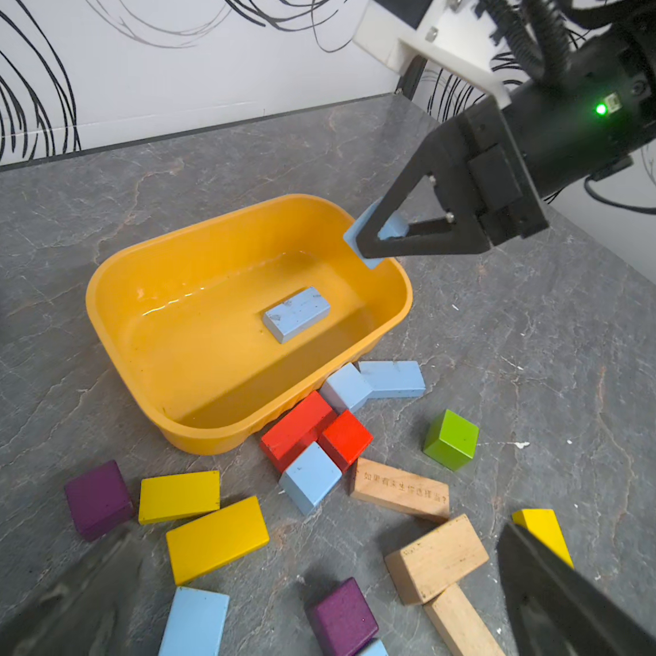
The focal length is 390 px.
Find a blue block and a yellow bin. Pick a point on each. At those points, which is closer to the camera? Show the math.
Blue block: pixel (199, 609), depth ≈ 21.0 cm
Yellow bin: pixel (180, 295), depth ≈ 35.2 cm
Compare the depths: 21.0 < 35.2
Closer: blue block
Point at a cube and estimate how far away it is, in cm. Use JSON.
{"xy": [99, 501], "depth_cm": 22.8}
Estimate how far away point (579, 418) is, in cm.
39.1
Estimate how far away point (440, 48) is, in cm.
19.9
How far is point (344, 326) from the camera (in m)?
0.382
